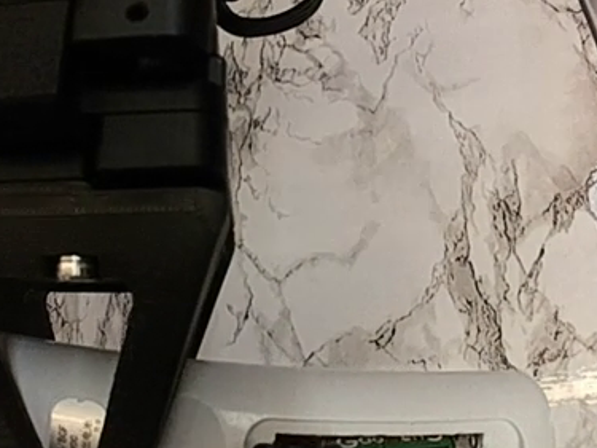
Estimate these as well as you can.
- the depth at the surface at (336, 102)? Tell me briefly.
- The distance from the camera to the surface at (336, 102) is 0.283 metres.
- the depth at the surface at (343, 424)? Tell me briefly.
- The distance from the camera to the surface at (343, 424) is 0.105 metres.
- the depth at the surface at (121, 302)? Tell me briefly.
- The distance from the camera to the surface at (121, 302) is 0.288 metres.
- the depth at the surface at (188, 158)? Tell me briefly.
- The distance from the camera to the surface at (188, 158) is 0.076 metres.
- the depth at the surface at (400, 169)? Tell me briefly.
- The distance from the camera to the surface at (400, 169) is 0.259 metres.
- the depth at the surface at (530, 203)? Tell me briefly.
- The distance from the camera to the surface at (530, 203) is 0.232 metres.
